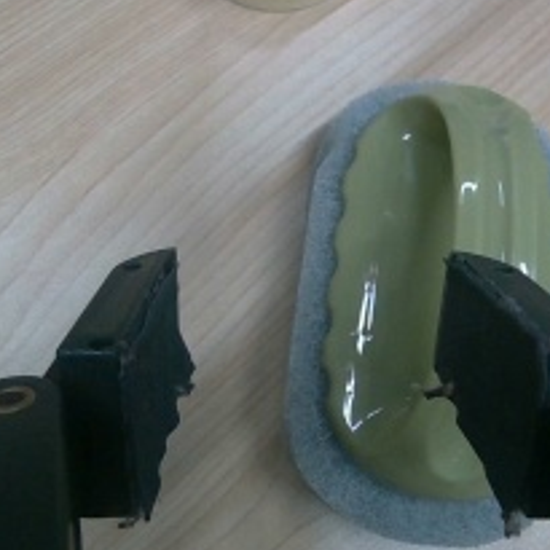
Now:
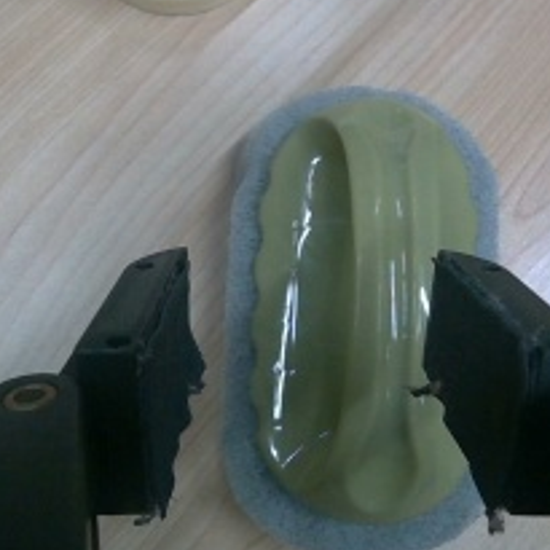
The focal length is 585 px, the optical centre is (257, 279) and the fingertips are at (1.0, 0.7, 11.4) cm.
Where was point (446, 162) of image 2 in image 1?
[535, 149]
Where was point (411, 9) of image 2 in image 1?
[489, 28]
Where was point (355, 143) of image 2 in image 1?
[455, 115]
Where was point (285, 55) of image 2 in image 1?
[367, 56]
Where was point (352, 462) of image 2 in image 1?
[432, 428]
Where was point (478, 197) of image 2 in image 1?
out of view
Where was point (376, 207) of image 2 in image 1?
[477, 181]
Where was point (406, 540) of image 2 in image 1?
[472, 526]
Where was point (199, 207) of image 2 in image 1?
[276, 185]
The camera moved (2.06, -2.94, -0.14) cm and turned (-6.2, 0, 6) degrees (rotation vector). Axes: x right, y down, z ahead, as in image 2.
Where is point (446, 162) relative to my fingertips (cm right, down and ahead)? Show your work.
Match in image 1: (535, 149)
Lens distortion: small
With the camera's turn undone = (535, 149) rotated by (6.2, 0, -6) degrees = (525, 51)
Disparity in y = 51 - 162 = -111 px
Pixels from centre = 51 - 279 = -228 px
Depth = (focal length * move down - pixels from centre * move ahead) / disparity = (585 * (-2.94) - (-228) * (-0.14)) / (-111) = (-1719.9 - 31.92) / (-111) = -1751.82 / (-111) = 15.8 cm
Right of the camera = (x - centre x) * depth / focal length = (446 - 257) * 15.8 / 585 = 5.1 cm
Down from the camera = (y - centre y) * depth / focal length = (162 - 279) * 15.8 / 585 = -3.2 cm
Offset = (right, down, depth) - fingertips = (5.1, -3.2, 15.8) - (1.0, 0.7, 11.4) = (4.1, -3.9, 4.4) cm
Between the fingers? no
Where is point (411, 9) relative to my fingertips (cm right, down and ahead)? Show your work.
Match in image 1: (489, 28)
Lens distortion: small
With the camera's turn undone = (489, 28) rotated by (6.2, 0, -6) degrees = (470, -76)
Disparity in y = -76 - 9 = -85 px
Pixels from centre = -76 - 279 = -355 px
Depth = (focal length * move down - pixels from centre * move ahead) / disparity = (585 * (-2.94) - (-355) * (-0.14)) / (-85) = (-1719.9 - 49.7) / (-85) = -1769.6 / (-85) = 20.8 cm
Right of the camera = (x - centre x) * depth / focal length = (411 - 257) * 20.8 / 585 = 5.5 cm
Down from the camera = (y - centre y) * depth / focal length = (9 - 279) * 20.8 / 585 = -9.6 cm
Offset = (right, down, depth) - fingertips = (5.5, -9.6, 20.8) - (1.0, 0.7, 11.4) = (4.5, -10.3, 9.4) cm
Between the fingers? no
